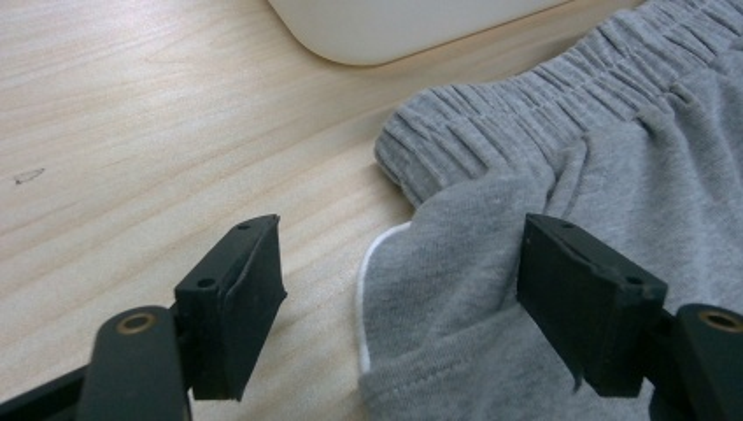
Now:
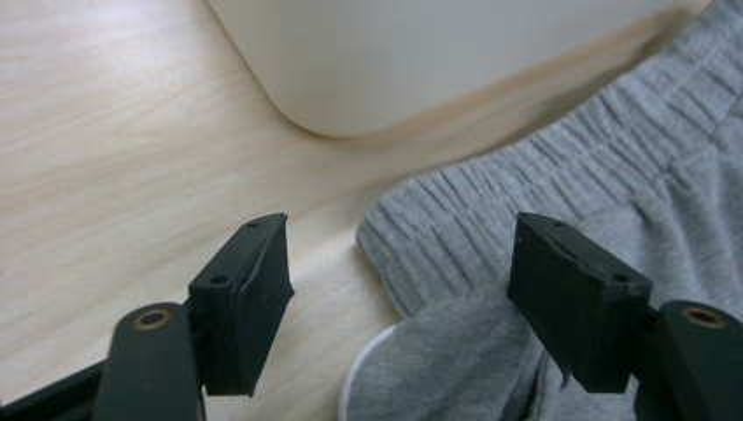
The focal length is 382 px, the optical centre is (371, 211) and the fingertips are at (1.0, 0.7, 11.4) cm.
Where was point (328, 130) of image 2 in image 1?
[345, 59]
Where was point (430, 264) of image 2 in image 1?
[447, 157]
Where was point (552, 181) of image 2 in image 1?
[558, 104]
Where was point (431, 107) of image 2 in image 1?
[441, 39]
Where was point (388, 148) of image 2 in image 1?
[400, 77]
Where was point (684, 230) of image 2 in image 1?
[687, 137]
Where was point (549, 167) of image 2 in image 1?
[554, 92]
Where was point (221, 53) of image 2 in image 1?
out of view
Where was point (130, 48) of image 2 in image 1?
out of view
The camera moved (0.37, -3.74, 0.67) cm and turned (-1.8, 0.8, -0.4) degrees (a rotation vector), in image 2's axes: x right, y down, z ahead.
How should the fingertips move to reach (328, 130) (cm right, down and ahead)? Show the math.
Match in image 1: (345, 59)
Lens distortion: small
With the camera's turn undone = (345, 59) rotated by (1.8, -0.8, 0.4) degrees = (340, 45)
Disparity in y = 45 - 130 = -85 px
Pixels from centre = 45 - 211 = -166 px
Depth = (focal length * move down - pixels from centre * move ahead) / disparity = (382 * (-3.74) - (-166) * 0.67) / (-85) = (-1428.68 - (-111.22)) / (-85) = -1317.46 / (-85) = 15.5 cm
Right of the camera = (x - centre x) * depth / focal length = (328 - 371) * 15.5 / 382 = -1.7 cm
Down from the camera = (y - centre y) * depth / focal length = (130 - 211) * 15.5 / 382 = -3.3 cm
Offset = (right, down, depth) - fingertips = (-1.7, -3.3, 15.5) - (1.0, 0.7, 11.4) = (-2.7, -4.0, 4.1) cm
Between the fingers? no
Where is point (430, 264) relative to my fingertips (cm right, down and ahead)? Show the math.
Match in image 1: (447, 157)
Lens distortion: small
With the camera's turn undone = (447, 157) rotated by (1.8, -0.8, 0.4) degrees = (442, 145)
Disparity in y = 145 - 264 = -119 px
Pixels from centre = 145 - 211 = -66 px
Depth = (focal length * move down - pixels from centre * move ahead) / disparity = (382 * (-3.74) - (-66) * 0.67) / (-119) = (-1428.68 - (-44.22)) / (-119) = -1384.46 / (-119) = 11.6 cm
Right of the camera = (x - centre x) * depth / focal length = (430 - 371) * 11.6 / 382 = 1.8 cm
Down from the camera = (y - centre y) * depth / focal length = (264 - 211) * 11.6 / 382 = 1.6 cm
Offset = (right, down, depth) - fingertips = (1.8, 1.6, 11.6) - (1.0, 0.7, 11.4) = (0.8, 0.9, 0.2) cm
Between the fingers? yes
